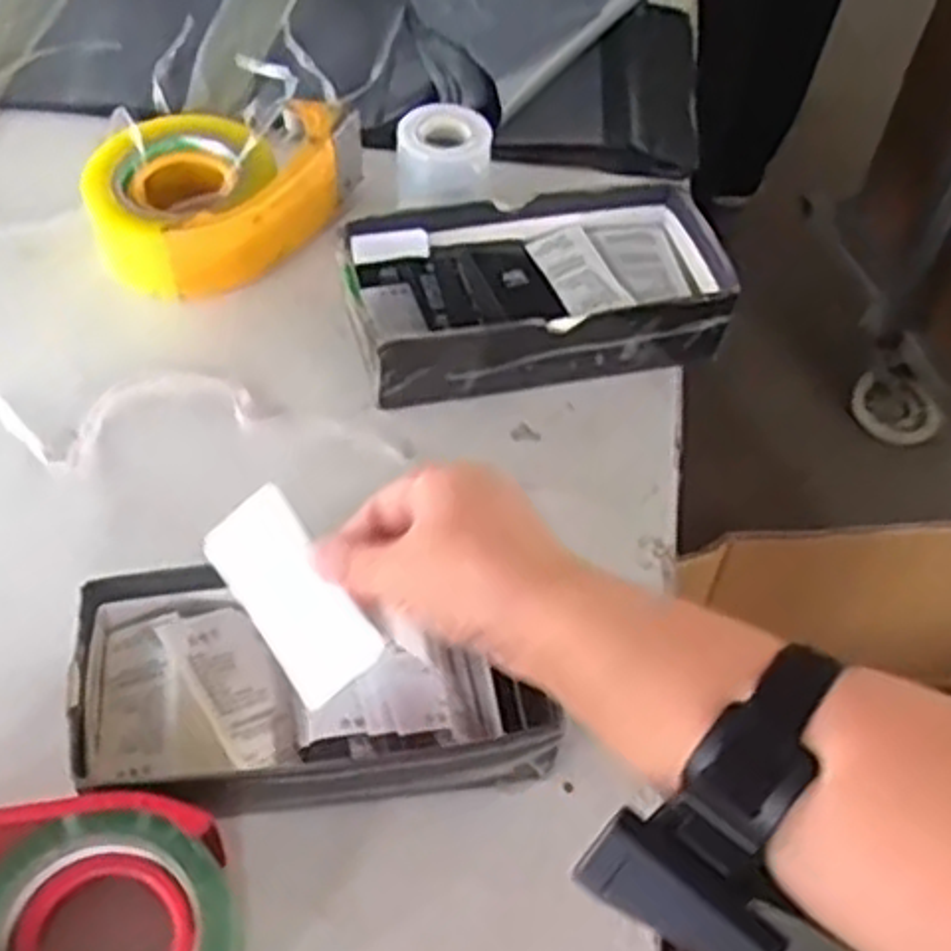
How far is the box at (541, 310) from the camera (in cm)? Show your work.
Endpoints: (352, 322), (732, 263)
Real size ≈ 23.5 cm
Size in the image = √((732 − 352)² + (322 − 263)²) = 385 px
Focal length ≈ 1120 px
Distance = focal length × real size ÷ size in the image = 1120 × 23.5 ÷ 385 = 68.4 cm
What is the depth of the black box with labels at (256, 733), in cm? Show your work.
Endpoints: (68, 664), (559, 752)
Real size ≈ 23.4 cm
Size in the image = √((559 − 68)² + (752 − 664)²) = 499 px
Distance = focal length × real size ÷ size in the image = 1120 × 23.4 ÷ 499 = 52.5 cm
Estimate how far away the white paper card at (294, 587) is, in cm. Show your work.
Endpoints: (233, 510), (353, 682)
Real size ≈ 9.3 cm
Size in the image = √((353 − 233)² + (682 − 510)²) = 210 px
Distance = focal length × real size ÷ size in the image = 1120 × 9.3 ÷ 210 = 49.6 cm
